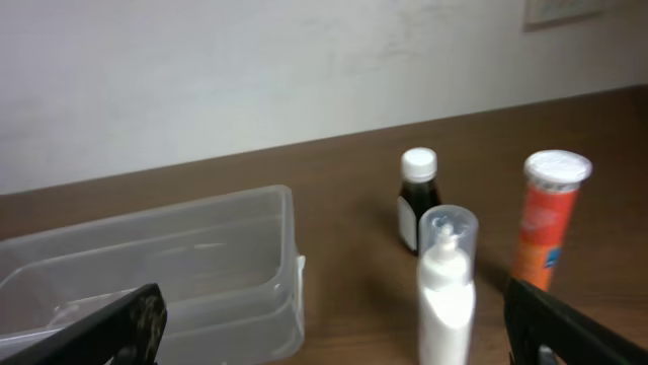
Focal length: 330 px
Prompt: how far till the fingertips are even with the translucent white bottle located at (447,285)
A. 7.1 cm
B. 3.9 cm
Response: A

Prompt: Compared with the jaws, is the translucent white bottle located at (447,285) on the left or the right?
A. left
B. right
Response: B

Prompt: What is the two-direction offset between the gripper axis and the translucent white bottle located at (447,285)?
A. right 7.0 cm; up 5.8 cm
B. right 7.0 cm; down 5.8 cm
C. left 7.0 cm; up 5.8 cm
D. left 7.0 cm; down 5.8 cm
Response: B

